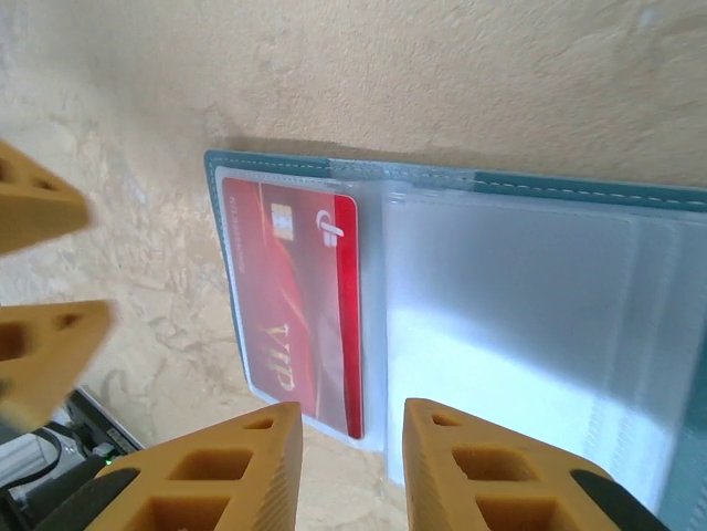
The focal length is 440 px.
How far into the scene is the point at (232, 258), counting from the camera? Measure in cm. Answer in JSON. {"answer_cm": 15.5}
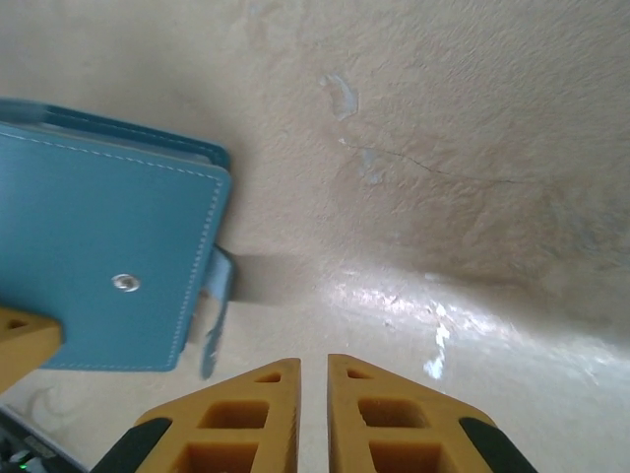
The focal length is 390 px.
How far into the scene is the wallet at (108, 266), counting from the camera? Measure in cm. Answer in JSON. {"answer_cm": 13.3}
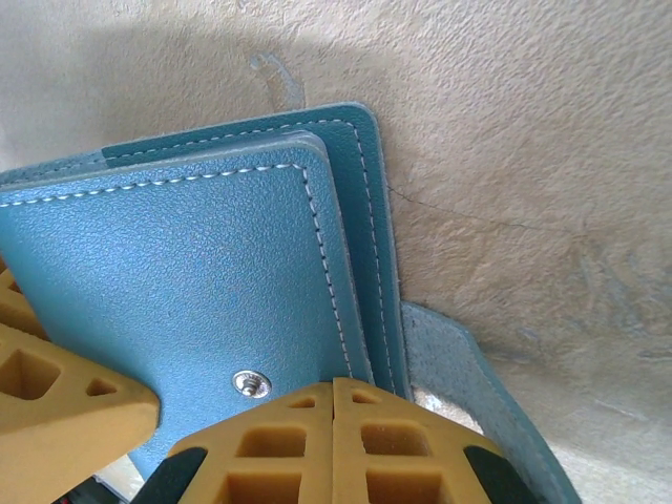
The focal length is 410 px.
How far into the scene is the point at (511, 173), counting from the camera? Measure in cm. Answer in JSON. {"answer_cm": 6.6}
